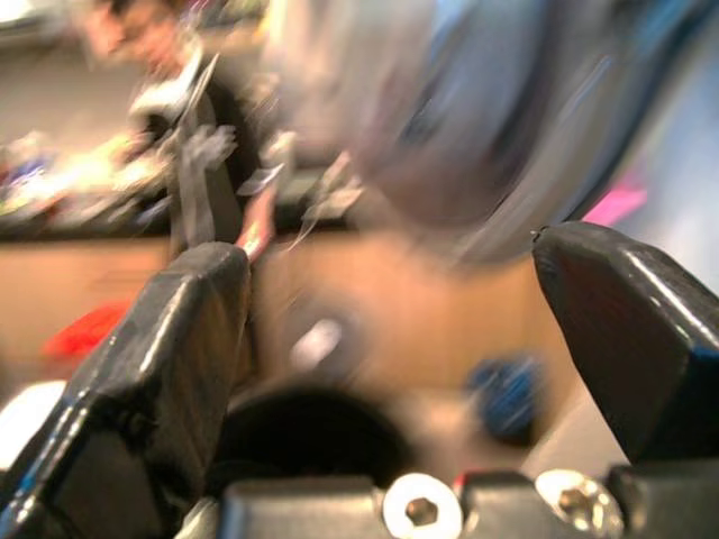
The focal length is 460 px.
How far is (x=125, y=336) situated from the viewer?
0.064m

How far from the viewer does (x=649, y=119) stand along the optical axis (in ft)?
0.706

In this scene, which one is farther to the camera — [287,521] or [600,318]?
[600,318]

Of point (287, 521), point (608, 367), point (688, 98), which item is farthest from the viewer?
point (688, 98)

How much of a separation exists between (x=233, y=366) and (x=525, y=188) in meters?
0.229

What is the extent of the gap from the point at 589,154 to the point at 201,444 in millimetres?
236

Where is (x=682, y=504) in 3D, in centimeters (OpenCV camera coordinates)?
(3.7, 2.8, 5.3)

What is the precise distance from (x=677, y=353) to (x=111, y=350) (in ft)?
0.256

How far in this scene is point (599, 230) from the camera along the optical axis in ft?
0.289

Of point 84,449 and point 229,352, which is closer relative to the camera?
point 84,449

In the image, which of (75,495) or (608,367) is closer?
(75,495)

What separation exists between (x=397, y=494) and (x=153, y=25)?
1.084 meters

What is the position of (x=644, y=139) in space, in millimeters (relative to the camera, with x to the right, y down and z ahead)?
(138, -60, 220)

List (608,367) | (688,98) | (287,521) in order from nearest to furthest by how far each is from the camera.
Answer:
1. (287,521)
2. (608,367)
3. (688,98)

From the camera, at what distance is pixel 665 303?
6.5 cm

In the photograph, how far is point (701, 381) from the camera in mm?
61

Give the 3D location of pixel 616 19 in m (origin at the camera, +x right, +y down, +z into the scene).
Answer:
(0.117, -0.112, 0.207)

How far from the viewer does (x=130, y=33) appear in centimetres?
92.2

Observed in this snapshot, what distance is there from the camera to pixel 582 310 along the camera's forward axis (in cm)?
8.4

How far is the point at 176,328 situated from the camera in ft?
0.213

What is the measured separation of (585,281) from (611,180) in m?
0.185

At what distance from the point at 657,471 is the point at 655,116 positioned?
21.0 centimetres

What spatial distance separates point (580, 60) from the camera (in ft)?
0.732
